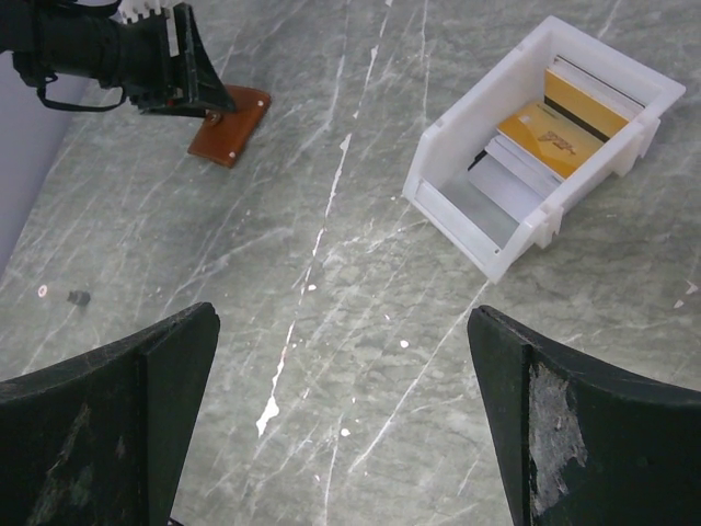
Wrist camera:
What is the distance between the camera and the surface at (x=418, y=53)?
Estimated at 18.8 inches.
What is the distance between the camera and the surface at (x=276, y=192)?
Estimated at 19.4 inches.
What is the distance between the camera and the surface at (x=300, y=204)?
Estimated at 18.7 inches.
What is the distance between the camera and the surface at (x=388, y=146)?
Estimated at 18.0 inches.
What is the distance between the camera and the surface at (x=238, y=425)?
Estimated at 16.7 inches.
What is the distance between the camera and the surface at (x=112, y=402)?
Estimated at 3.4 inches.
